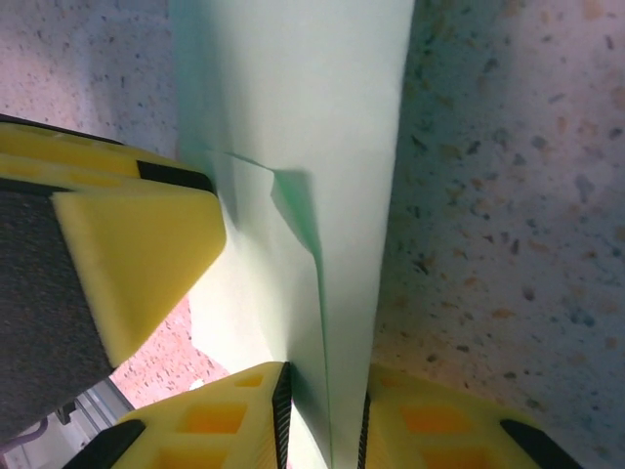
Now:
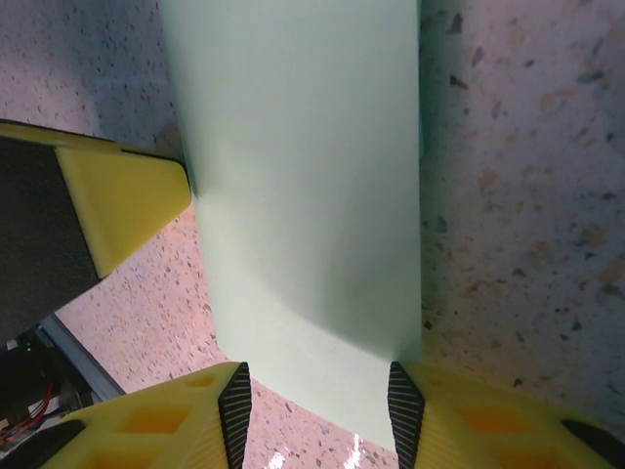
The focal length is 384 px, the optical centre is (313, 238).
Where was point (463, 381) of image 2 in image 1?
on the gripper
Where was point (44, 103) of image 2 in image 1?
[48, 26]
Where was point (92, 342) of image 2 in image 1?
hidden
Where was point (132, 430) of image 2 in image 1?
on the gripper
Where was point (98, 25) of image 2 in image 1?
out of view
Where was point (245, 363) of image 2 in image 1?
on the gripper
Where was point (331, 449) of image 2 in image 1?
out of view
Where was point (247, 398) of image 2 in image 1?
on the gripper
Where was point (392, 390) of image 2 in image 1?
on the gripper
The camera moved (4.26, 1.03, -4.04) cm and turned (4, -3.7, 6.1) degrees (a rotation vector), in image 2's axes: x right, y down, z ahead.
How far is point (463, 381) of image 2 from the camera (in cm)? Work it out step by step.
Match in image 1: it moves with the camera, so can't triangulate
Estimated depth ≈ 7.6 cm
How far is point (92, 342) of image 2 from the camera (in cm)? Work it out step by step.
Match in image 1: hidden, so can't triangulate
Estimated depth ≈ 29.9 cm
